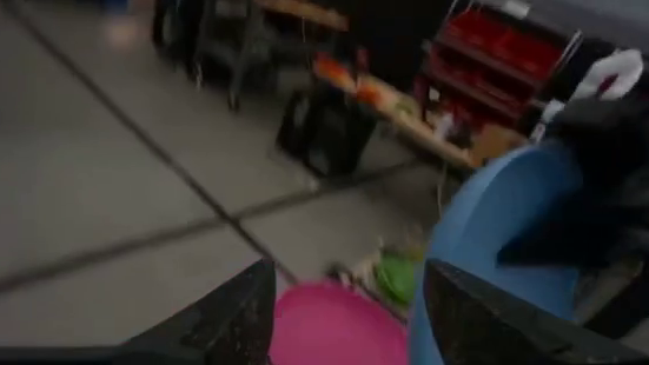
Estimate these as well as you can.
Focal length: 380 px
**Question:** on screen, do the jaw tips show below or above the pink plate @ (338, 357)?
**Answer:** Above.

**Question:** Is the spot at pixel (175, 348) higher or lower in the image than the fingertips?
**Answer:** Lower.

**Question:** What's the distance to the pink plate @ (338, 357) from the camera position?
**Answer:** 43.2 cm.

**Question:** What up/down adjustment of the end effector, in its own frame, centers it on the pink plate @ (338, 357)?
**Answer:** 24.6 cm down.

